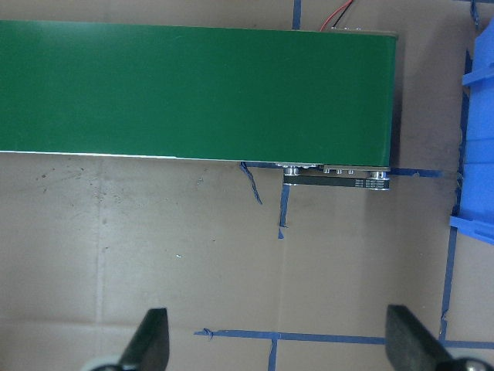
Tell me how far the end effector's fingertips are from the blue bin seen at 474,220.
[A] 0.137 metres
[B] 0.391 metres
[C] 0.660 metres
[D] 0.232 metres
B

